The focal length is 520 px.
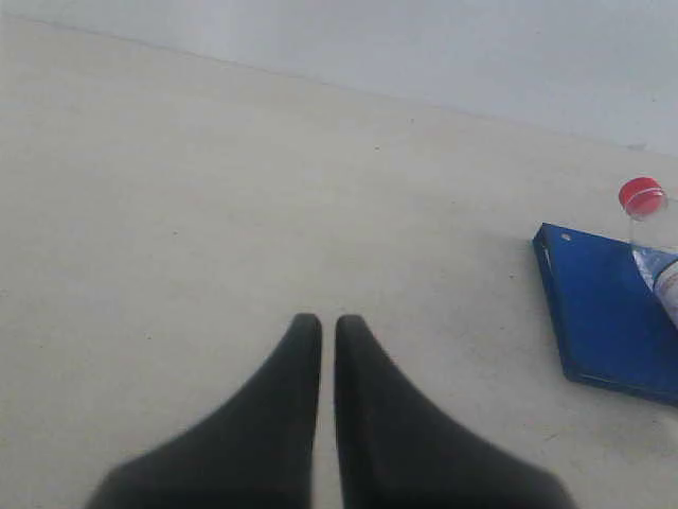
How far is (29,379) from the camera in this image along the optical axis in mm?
277

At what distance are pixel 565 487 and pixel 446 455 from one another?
274 mm

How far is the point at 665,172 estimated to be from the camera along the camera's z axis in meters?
0.639

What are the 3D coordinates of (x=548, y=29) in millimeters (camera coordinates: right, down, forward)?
(241, -230, 599)

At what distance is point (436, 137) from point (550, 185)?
0.134 meters

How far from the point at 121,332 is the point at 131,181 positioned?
0.158 meters

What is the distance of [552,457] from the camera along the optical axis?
11.77 inches

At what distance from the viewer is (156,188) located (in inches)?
16.82

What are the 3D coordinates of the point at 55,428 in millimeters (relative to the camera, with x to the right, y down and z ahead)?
(-138, 97, 259)

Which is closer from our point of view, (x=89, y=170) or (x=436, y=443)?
(x=436, y=443)

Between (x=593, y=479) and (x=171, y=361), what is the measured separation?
0.247 metres

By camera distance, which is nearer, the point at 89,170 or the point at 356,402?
the point at 356,402

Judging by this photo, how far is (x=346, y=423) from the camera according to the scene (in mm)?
86

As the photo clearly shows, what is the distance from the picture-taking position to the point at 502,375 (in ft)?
1.113

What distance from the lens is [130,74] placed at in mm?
580

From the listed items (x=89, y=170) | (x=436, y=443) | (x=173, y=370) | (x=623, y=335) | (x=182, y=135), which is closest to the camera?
(x=436, y=443)

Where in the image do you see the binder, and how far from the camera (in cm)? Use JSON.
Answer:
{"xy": [604, 308], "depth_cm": 38.3}

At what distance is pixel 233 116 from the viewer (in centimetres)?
55.1
